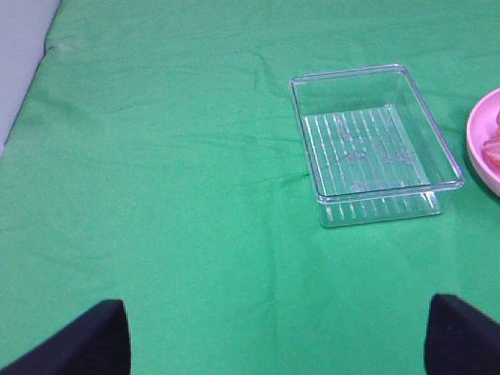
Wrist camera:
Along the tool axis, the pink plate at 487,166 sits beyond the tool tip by 36.4 cm.
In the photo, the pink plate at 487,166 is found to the right of the gripper.
